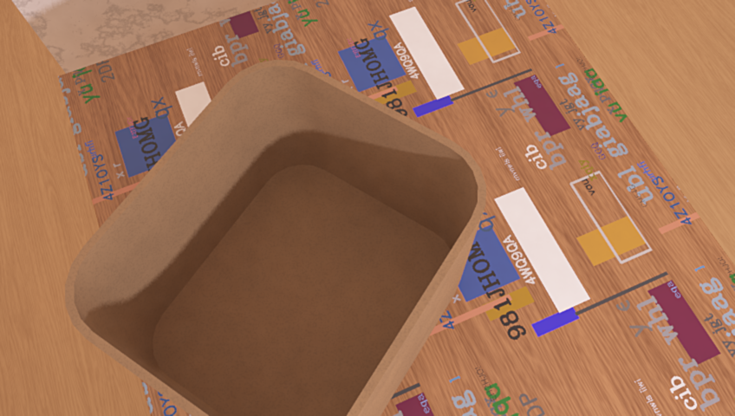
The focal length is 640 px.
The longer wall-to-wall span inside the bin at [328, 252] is 297 millimeters.
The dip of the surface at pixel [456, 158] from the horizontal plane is 89°.
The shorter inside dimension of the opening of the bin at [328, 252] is 256 millimeters.
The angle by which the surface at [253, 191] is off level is 89°.
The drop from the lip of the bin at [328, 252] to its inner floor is 197 millimeters.
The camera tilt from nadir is 25°.
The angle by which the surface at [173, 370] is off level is 0°.
